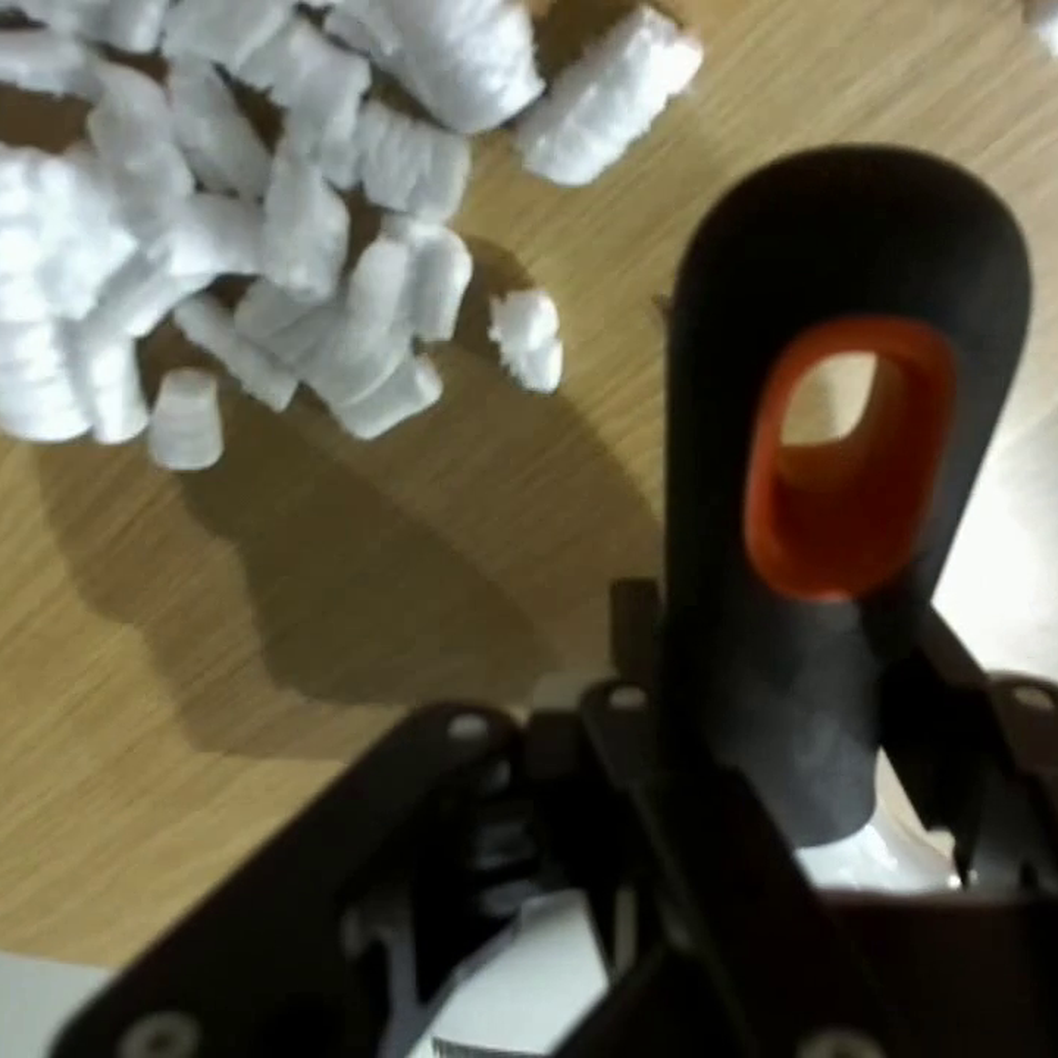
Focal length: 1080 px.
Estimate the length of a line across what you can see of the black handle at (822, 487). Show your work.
Real size ≈ 3.5 cm
Edges: (667, 437), (954, 530)
Size in pixels = √((954 - 667)² + (530 - 437)²) = 302 px
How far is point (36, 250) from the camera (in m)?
0.178
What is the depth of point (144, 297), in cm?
19.0
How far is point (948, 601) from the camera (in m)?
0.277
